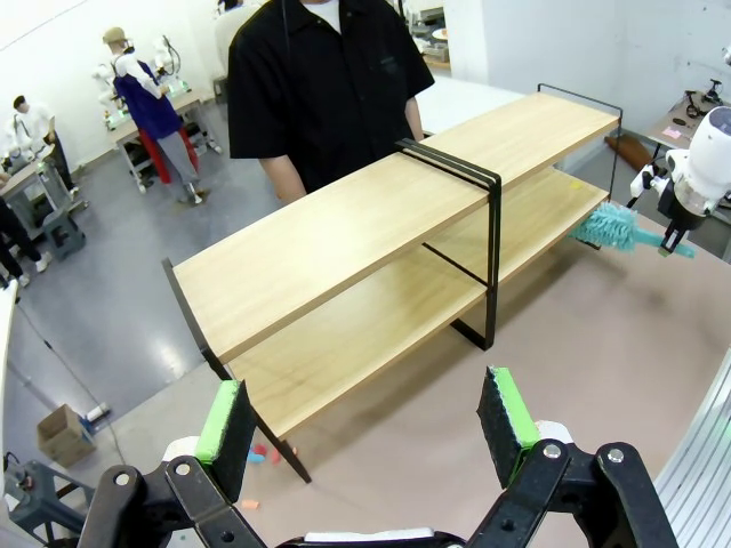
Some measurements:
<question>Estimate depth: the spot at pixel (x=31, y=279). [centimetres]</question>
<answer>281.9 cm</answer>
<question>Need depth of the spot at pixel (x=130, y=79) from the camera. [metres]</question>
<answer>2.167 m</answer>
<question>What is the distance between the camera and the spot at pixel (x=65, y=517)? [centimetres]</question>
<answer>70.1 cm</answer>
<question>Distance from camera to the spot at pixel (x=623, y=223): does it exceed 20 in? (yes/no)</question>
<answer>Yes</answer>
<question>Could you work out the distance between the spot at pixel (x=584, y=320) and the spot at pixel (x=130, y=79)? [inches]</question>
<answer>109.7 in</answer>
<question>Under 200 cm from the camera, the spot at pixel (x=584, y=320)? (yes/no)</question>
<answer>Yes</answer>
